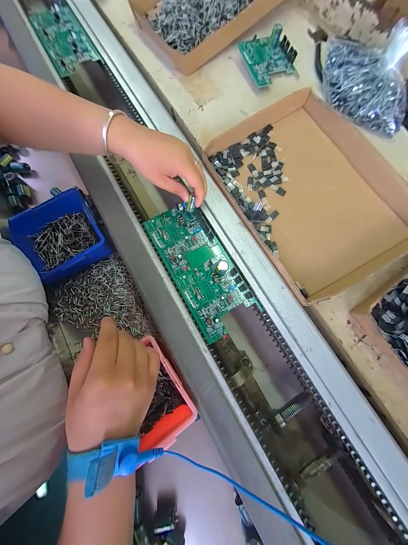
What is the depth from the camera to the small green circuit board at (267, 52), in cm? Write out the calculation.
Opposite edges: (249, 73), (296, 50)
Actual span across the view ≈ 10.6 cm
Span in pixels = √((296 − 249)² + (73 − 50)²) = 52 px
Focal length ≈ 180 px
Depth = focal length × actual span ÷ span in pixels = 180 × 10.6 ÷ 52 = 36.7 cm
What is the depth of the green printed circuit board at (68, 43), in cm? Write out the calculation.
Opposite edges: (32, 2), (72, 73)
Actual span across the view ≈ 18.8 cm
Span in pixels = √((72 − 32)² + (73 − 2)²) = 81 px
Depth = focal length × actual span ÷ span in pixels = 180 × 18.8 ÷ 81 = 41.8 cm
